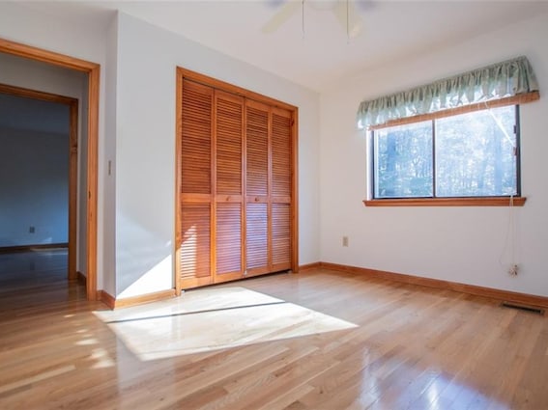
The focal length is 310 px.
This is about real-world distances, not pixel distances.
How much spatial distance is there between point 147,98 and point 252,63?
127 cm

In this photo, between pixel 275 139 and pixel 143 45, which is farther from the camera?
pixel 275 139

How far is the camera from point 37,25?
2391mm

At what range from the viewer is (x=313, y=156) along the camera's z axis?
13.3 ft

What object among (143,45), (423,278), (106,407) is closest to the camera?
(106,407)

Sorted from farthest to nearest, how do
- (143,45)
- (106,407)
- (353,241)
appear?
(353,241), (143,45), (106,407)

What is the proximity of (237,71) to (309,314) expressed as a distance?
2.48 m

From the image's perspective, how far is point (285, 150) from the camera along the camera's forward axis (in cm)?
379

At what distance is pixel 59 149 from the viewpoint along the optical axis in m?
6.55

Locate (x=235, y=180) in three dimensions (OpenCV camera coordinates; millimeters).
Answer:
(-404, -253, 3253)

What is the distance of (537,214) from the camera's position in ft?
8.12

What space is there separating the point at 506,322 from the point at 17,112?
6917mm

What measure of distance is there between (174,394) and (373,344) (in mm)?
1091

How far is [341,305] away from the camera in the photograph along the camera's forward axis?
98.1 inches

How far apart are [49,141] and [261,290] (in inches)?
244

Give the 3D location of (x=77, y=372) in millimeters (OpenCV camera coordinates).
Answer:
(-924, 794, 1469)

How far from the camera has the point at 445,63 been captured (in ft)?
9.84

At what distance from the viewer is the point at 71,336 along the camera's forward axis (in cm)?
189

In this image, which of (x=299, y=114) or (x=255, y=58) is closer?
(x=255, y=58)

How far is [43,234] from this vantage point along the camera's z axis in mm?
6466

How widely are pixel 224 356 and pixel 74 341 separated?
91cm

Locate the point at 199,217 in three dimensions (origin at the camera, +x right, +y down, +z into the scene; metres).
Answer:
(-0.71, 0.12, 2.98)

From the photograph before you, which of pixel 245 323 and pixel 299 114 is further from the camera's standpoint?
pixel 299 114
